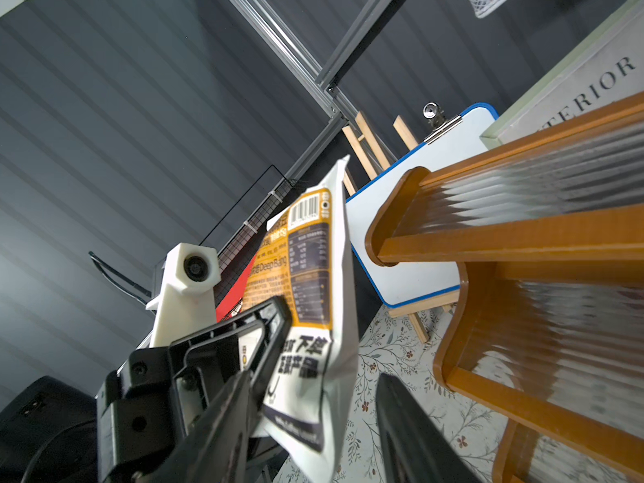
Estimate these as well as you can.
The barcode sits 109 millimetres from the camera.
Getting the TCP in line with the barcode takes 5 millimetres left and 46 millimetres up.
